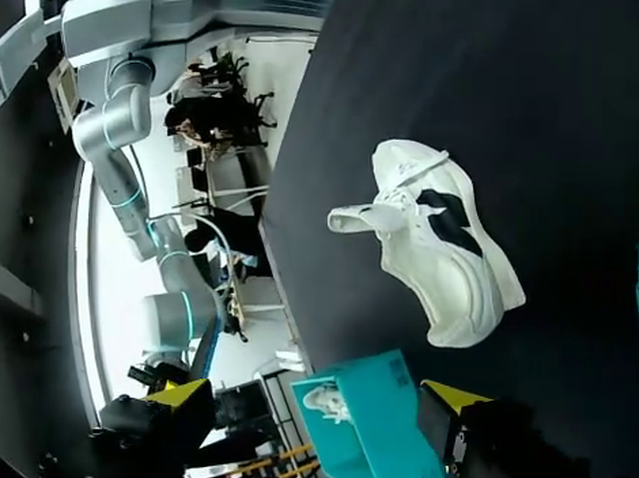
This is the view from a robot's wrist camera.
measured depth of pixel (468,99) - 28.8 centimetres
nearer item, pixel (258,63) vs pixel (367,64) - pixel (367,64)
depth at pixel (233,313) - 275.4 centimetres
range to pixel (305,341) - 96.4 centimetres
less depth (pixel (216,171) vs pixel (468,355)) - pixel (468,355)
